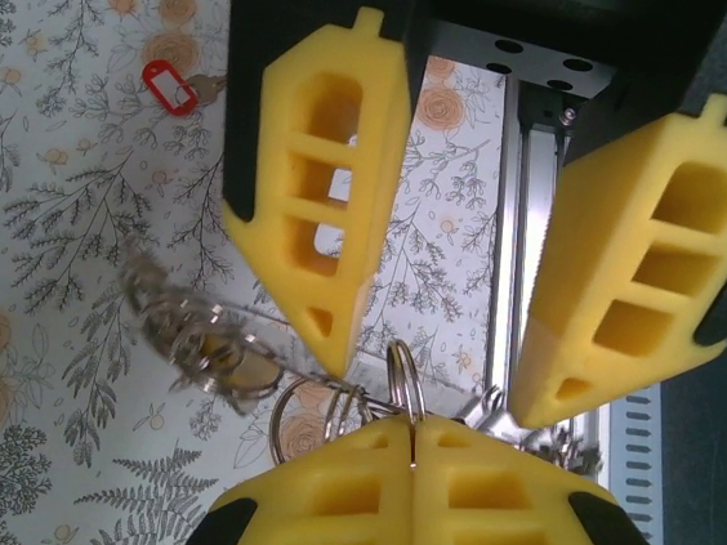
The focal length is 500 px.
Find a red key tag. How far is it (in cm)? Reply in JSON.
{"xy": [175, 94], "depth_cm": 35.3}
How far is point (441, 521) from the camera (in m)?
0.06
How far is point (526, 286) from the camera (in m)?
0.36
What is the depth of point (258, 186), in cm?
8.2
